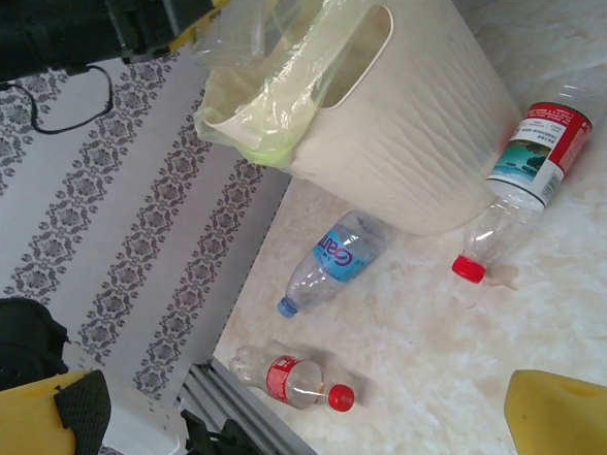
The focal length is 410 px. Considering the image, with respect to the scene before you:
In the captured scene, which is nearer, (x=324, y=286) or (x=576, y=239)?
(x=576, y=239)

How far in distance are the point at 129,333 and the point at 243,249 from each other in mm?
285

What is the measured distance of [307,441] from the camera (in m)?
0.530

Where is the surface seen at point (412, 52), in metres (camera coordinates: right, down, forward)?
(0.090, -0.146, 0.339)

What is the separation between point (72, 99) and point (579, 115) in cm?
74.1

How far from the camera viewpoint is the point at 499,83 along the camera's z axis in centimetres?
44.3

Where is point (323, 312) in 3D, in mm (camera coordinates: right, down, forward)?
(31, 129, 616)

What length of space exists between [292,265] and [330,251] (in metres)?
0.192

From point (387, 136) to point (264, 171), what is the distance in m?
0.566

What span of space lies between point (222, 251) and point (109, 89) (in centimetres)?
37.5

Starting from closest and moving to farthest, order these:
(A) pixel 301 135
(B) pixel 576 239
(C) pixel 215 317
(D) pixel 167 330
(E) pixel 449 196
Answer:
(A) pixel 301 135
(B) pixel 576 239
(E) pixel 449 196
(D) pixel 167 330
(C) pixel 215 317

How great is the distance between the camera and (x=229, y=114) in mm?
442

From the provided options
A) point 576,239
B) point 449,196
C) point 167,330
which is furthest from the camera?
point 167,330

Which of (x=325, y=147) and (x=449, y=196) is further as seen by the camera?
(x=449, y=196)

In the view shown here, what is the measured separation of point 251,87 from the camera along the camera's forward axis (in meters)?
0.515

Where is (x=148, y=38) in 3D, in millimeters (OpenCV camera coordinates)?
(-111, -135, 292)

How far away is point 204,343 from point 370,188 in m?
0.598

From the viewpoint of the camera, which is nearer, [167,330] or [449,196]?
[449,196]

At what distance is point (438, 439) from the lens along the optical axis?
402 millimetres

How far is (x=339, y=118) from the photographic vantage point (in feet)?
1.145

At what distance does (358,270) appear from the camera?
568mm

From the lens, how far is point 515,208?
445 mm

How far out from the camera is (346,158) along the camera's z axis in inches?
15.29
